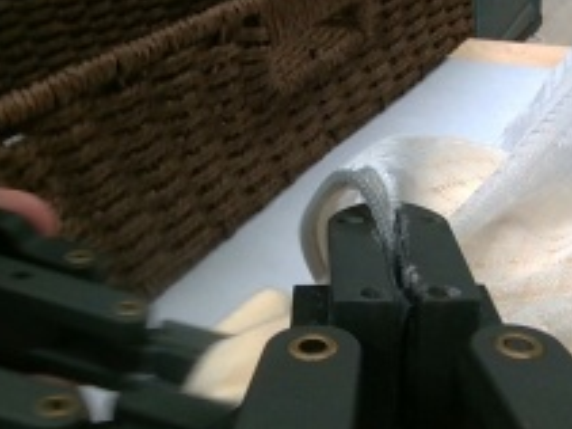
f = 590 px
Tell me the distance from the viewpoint to the spot at (155,291). -> 30.3 centimeters.
Tell me the distance from the viewpoint to the spot at (342,210). -> 11.9 centimeters.
Tell me the distance from the viewpoint to the spot at (473,392). -> 6.8 centimeters.
Tell me the distance from the viewpoint to the spot at (242,188). -> 33.0 centimeters.
Tell me the distance from the viewpoint to the spot at (380,316). -> 7.9 centimeters.
Tell me the distance from the viewpoint to the spot at (60,400). -> 10.4 centimeters.
Work out how far the spot at (294,248) is from the camera's viewpoint. -> 31.1 centimeters.
